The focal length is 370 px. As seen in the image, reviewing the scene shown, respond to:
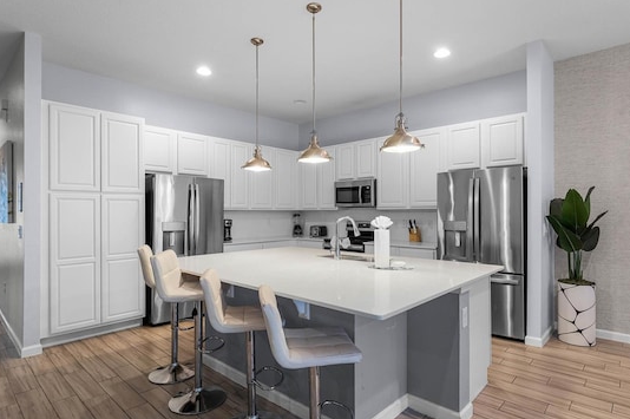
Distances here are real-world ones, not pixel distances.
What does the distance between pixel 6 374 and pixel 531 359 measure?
14.3ft

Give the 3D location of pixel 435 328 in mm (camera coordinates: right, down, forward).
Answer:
(753, 739, 2280)

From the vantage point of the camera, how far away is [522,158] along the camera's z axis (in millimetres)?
3912

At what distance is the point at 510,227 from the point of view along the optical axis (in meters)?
3.67

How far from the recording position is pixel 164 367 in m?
3.10

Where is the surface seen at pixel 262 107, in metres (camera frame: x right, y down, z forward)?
(-0.82, -1.60, 5.86)

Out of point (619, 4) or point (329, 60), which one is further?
point (329, 60)

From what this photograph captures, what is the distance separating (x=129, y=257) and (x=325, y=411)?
2.97 meters

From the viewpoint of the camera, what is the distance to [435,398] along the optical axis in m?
2.30

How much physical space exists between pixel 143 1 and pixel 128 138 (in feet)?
5.74

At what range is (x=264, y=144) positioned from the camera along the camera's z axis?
6.32 meters

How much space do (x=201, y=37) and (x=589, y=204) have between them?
3961mm

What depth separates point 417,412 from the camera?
2359 mm

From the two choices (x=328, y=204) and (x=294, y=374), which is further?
(x=328, y=204)

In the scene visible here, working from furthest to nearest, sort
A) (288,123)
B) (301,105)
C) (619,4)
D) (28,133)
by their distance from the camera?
(288,123) → (301,105) → (28,133) → (619,4)

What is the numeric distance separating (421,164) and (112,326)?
4.09 meters

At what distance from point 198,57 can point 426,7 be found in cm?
232

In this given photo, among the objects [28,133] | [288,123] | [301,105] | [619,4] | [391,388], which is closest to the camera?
[391,388]

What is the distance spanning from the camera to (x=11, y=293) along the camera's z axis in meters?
4.04

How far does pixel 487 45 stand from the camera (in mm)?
3562

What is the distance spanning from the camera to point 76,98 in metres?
4.34

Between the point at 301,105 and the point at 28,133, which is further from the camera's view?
the point at 301,105

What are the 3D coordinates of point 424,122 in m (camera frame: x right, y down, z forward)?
(1.52, -1.22, 5.11)
